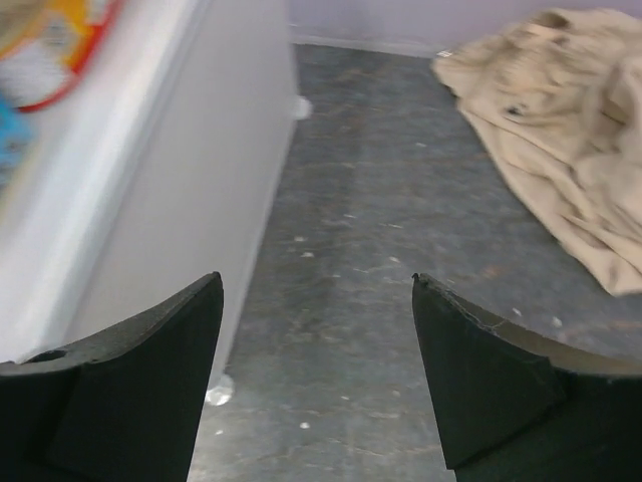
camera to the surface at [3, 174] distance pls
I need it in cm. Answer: 20.8 cm or so.
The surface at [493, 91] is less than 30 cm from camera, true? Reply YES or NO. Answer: NO
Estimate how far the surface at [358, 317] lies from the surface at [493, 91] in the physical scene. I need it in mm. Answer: Straight line: 373 mm.
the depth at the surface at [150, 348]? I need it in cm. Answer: The depth is 8.4 cm.
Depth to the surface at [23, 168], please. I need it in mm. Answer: The depth is 213 mm.
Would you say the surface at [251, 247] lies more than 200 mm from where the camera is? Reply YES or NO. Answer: YES
